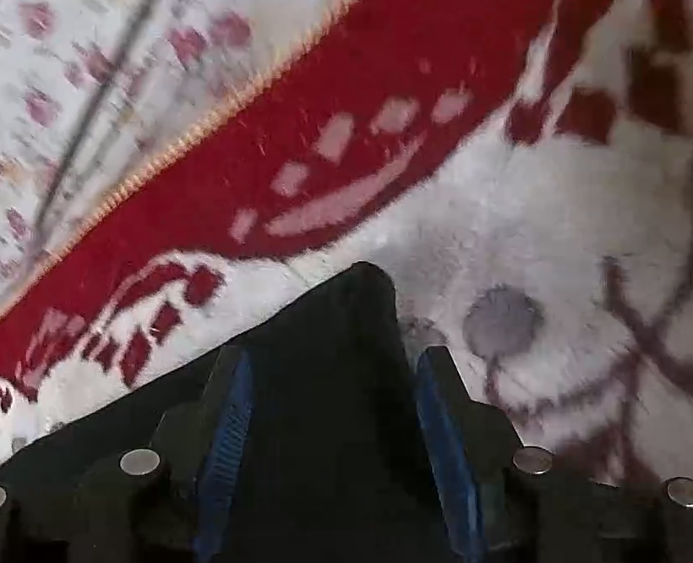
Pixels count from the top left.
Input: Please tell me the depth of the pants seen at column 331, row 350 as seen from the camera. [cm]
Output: Maybe 17.5 cm.
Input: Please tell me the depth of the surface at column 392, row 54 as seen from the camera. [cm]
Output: Maybe 22.7 cm.
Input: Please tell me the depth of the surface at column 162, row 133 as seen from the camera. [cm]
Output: Maybe 31.3 cm.
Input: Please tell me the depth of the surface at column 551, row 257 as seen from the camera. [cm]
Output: Maybe 15.7 cm.
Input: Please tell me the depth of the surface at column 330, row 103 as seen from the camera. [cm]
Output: Maybe 24.4 cm.
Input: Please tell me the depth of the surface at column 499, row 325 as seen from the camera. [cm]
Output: Maybe 15.7 cm.
